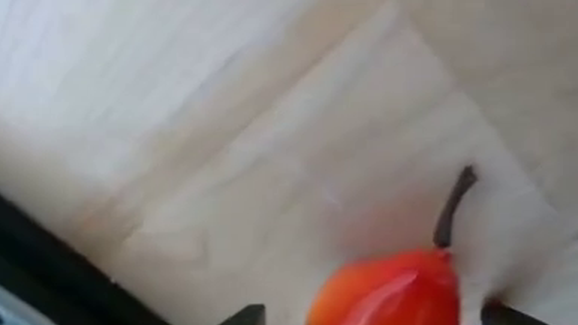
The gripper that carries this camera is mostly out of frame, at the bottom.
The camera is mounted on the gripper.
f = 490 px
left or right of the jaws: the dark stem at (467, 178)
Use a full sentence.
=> With the gripper as reference, the dark stem at (467, 178) sits to the right.
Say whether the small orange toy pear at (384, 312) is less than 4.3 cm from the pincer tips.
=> yes
